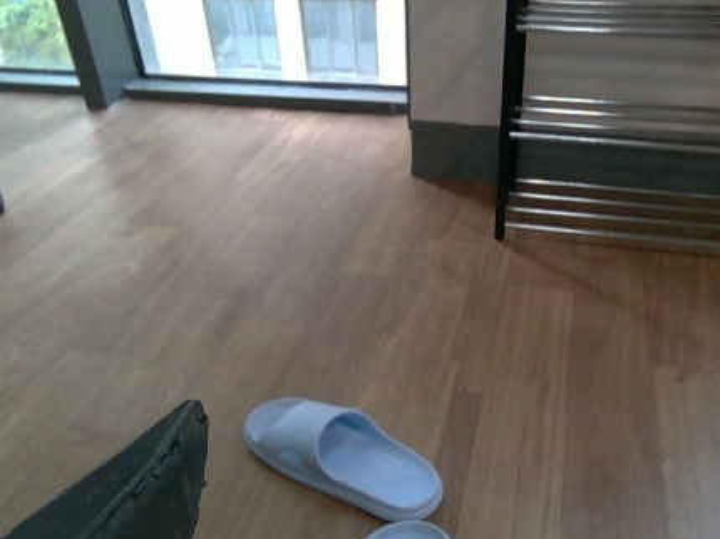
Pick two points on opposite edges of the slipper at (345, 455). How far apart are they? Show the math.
Real span ≈ 9.3 cm
Endpoints: (328, 493), (364, 414)
Apparent span = √((364 - 328)² + (493 - 414)²) = 87 px
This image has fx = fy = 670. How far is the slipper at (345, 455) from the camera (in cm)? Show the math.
Distance = focal length × real span / apparent span = 670 × 9.3 / 87 = 71.6 cm
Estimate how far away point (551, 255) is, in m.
1.100
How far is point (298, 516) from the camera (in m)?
0.686
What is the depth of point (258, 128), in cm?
154.3
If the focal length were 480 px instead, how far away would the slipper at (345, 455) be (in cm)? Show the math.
Distance = focal length × real span / apparent span = 480 × 9.3 / 87 = 51.3 cm
